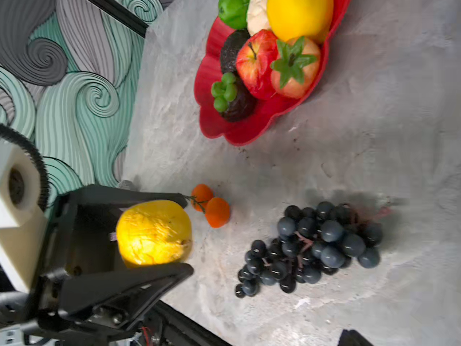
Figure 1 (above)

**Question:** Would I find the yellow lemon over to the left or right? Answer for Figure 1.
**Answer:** Left.

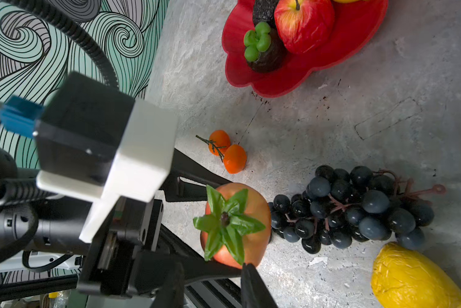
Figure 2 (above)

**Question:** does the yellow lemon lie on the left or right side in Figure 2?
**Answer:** Right.

